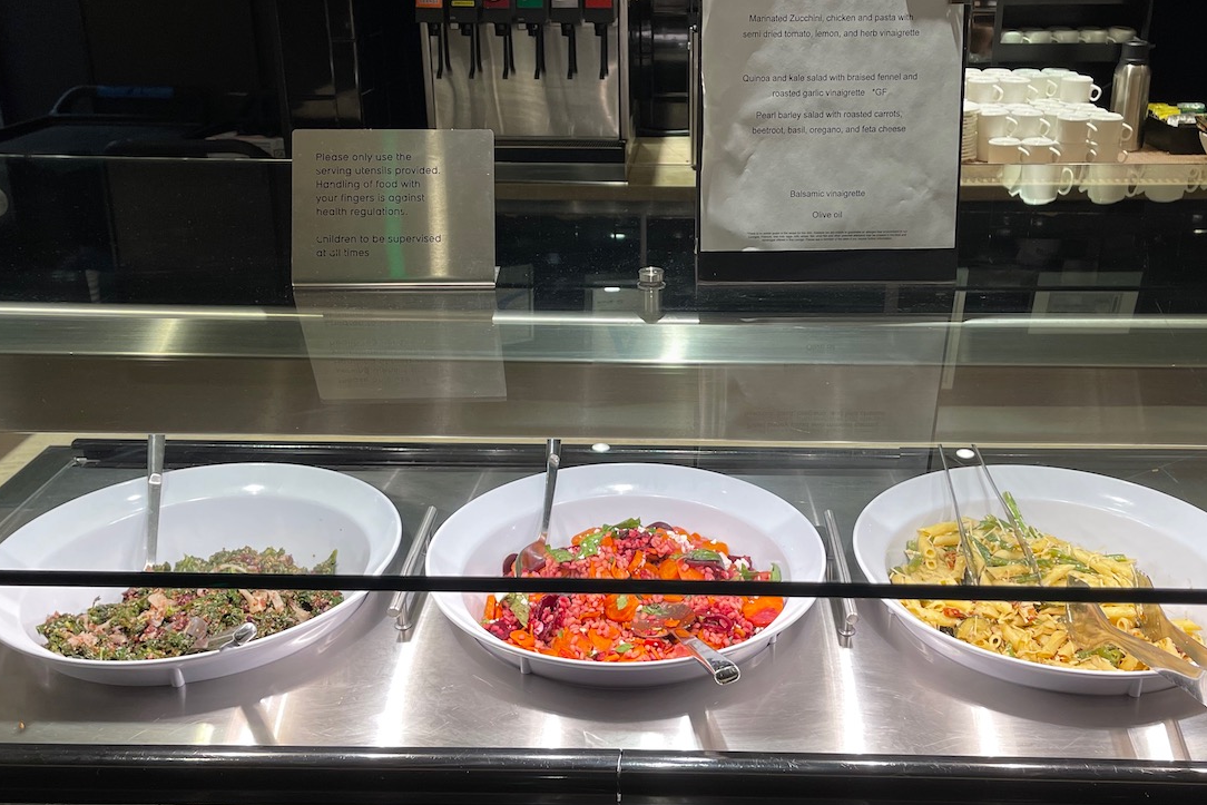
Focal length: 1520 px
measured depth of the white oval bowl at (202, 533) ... 1.33 metres
